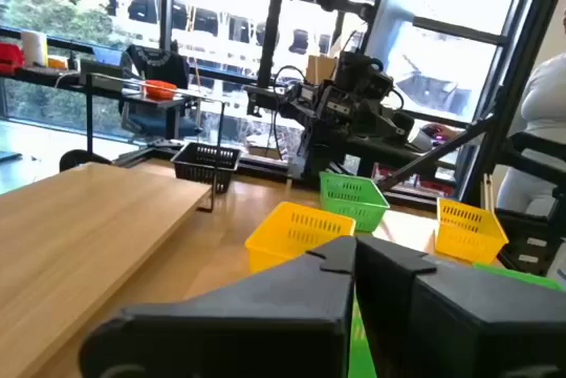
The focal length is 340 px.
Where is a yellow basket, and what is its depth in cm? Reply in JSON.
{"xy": [471, 237], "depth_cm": 58.4}
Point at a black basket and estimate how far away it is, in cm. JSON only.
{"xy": [198, 152], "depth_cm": 77.9}
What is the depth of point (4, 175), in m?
2.757
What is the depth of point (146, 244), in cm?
36.8
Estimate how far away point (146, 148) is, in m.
0.782
